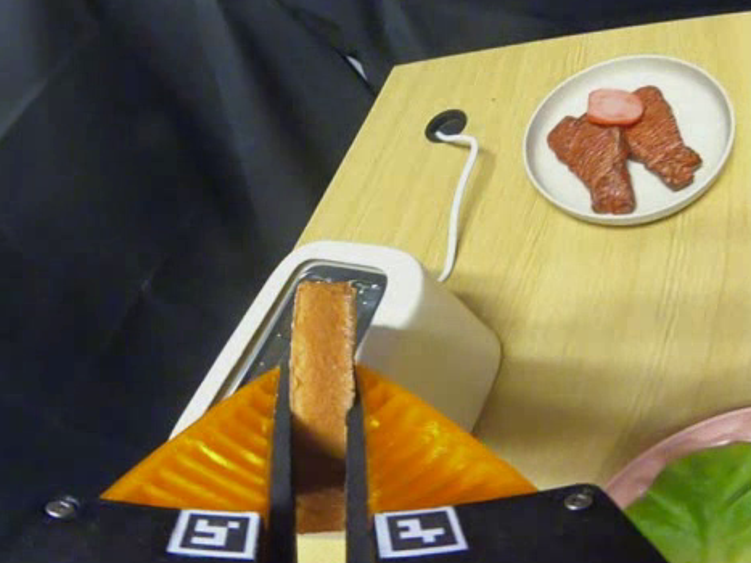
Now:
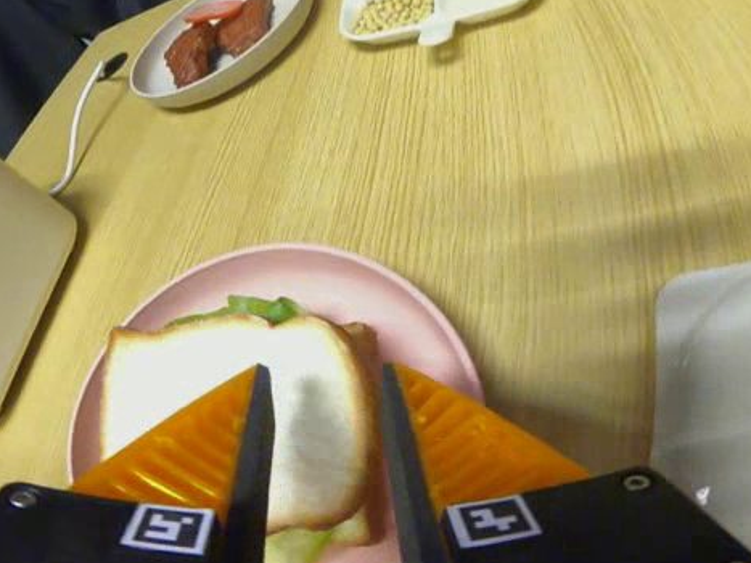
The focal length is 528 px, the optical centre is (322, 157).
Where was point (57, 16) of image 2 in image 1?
[322, 32]
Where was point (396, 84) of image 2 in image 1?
out of view
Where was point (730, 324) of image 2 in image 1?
out of view
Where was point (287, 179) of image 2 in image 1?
[746, 336]
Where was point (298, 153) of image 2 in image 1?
out of view
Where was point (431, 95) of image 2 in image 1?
out of view
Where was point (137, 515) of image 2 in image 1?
on the gripper
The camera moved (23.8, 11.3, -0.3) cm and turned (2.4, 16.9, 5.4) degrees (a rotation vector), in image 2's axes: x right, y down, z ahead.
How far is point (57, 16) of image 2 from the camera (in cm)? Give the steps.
Match in image 1: (322, 32)
Lens distortion: too large to triangulate
Depth by eye: about 98.8 cm
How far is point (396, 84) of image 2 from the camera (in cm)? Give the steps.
Match in image 1: out of view, so can't triangulate
Depth by eye: about 33.9 cm
